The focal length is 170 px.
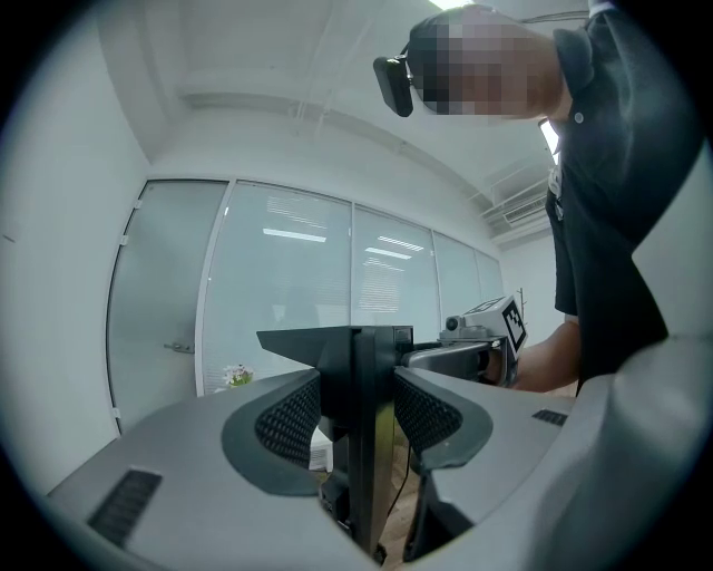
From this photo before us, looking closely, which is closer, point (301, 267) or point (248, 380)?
point (248, 380)

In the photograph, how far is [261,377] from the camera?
3.300ft

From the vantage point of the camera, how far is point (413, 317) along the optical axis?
5.204 feet

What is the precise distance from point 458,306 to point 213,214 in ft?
8.882

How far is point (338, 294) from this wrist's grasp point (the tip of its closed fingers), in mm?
1242

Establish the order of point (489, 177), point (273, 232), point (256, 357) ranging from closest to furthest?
point (256, 357)
point (273, 232)
point (489, 177)

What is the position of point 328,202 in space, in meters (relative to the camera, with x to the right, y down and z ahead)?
(-0.261, -0.779, 1.458)

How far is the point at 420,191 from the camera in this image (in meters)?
2.043

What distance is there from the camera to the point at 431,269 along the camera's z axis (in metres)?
1.826

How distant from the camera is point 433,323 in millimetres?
1685

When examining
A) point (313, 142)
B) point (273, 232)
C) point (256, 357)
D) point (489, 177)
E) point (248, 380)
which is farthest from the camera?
point (489, 177)

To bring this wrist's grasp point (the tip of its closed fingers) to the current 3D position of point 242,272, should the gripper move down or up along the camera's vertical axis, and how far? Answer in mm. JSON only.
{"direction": "up", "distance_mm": 149}

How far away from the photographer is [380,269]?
1535 millimetres

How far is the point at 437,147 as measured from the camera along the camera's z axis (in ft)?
5.629

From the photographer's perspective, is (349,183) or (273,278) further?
(349,183)

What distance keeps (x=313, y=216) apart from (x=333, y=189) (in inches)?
15.67

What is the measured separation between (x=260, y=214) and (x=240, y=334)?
36.57 inches

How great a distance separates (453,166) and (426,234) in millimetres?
1267

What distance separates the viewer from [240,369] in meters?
0.848

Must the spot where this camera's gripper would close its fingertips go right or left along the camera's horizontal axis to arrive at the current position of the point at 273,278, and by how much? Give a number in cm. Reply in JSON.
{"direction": "left", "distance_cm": 61.8}

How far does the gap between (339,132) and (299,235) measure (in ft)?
5.322

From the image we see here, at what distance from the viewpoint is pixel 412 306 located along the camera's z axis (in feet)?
5.268

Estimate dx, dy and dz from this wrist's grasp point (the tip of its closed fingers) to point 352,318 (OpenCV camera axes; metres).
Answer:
(-0.037, 0.208, 1.219)

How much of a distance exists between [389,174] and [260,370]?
242.6 cm

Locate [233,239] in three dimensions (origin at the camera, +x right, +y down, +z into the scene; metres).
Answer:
(-0.926, -0.353, 1.079)

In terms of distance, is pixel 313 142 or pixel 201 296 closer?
pixel 201 296

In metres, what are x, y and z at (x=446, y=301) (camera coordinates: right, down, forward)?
(1.057, 0.185, 1.831)
